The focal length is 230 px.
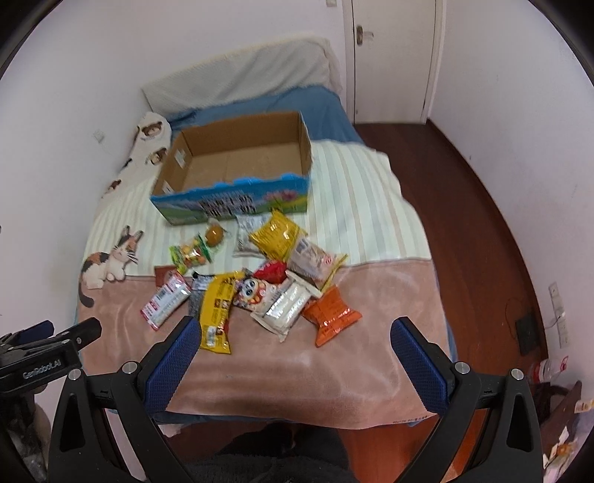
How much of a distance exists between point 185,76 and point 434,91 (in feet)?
7.645

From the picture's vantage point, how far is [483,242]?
1.253m

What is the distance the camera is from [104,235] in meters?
0.523

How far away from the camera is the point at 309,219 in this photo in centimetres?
45.0

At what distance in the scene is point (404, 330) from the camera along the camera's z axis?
0.096 metres

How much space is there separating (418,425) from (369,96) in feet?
8.206

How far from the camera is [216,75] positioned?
1.331 meters

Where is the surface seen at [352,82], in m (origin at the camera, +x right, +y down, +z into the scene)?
(0.510, -1.511, 1.582)

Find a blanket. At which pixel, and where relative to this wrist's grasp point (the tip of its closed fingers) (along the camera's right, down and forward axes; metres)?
(371, 208), offset (0.147, -0.120, 0.293)

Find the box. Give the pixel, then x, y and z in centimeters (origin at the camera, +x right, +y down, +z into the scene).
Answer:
(238,160), at (-15.7, -24.7, 57.2)

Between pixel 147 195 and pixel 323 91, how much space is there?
1514 millimetres

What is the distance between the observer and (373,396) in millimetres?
265

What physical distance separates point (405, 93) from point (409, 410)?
8.041 feet

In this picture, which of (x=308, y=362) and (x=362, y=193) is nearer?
(x=308, y=362)

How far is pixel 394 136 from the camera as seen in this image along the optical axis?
1831 mm

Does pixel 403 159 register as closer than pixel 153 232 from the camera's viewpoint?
No

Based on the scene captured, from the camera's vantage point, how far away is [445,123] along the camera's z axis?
1627 millimetres

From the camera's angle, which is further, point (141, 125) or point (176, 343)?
point (141, 125)

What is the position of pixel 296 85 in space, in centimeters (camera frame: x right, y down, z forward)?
(0.8, -135.0, 149.8)
